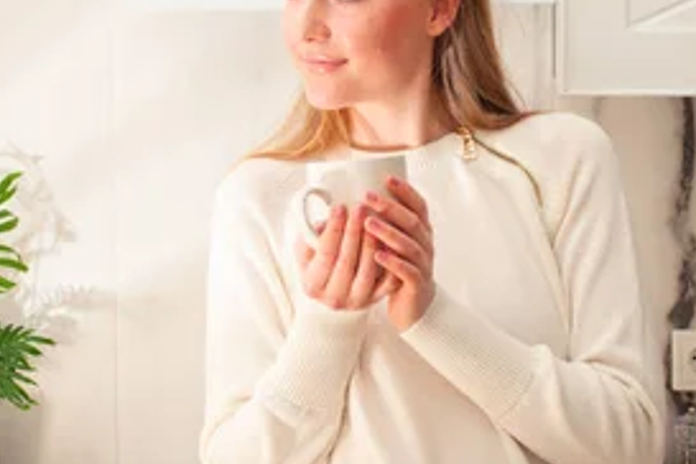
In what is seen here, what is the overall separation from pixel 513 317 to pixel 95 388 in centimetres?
97

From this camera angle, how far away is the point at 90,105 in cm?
191

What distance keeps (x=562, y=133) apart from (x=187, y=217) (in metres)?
0.83

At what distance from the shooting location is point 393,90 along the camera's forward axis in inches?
47.3

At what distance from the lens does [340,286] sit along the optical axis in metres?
1.05

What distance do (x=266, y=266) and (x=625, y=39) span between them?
0.62 metres

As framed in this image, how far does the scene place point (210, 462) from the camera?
1161mm

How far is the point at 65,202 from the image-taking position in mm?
1927

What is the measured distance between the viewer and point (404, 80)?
1191mm

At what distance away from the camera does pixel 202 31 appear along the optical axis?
1.89m

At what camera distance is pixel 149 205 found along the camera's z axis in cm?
192

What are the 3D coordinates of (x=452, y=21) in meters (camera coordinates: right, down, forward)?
(0.10, -0.20, 1.21)

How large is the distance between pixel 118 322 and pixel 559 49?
2.57 ft

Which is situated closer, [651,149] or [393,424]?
[393,424]

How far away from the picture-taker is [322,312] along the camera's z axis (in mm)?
1068

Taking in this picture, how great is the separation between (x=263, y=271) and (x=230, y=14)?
783 mm

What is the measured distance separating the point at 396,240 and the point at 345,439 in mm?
210

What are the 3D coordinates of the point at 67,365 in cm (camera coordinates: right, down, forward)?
(-42, 20, 196)

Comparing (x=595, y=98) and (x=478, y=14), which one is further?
(x=595, y=98)

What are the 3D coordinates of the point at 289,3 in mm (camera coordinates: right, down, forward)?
(-53, -204, 1156)

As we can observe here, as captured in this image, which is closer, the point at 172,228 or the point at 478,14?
the point at 478,14
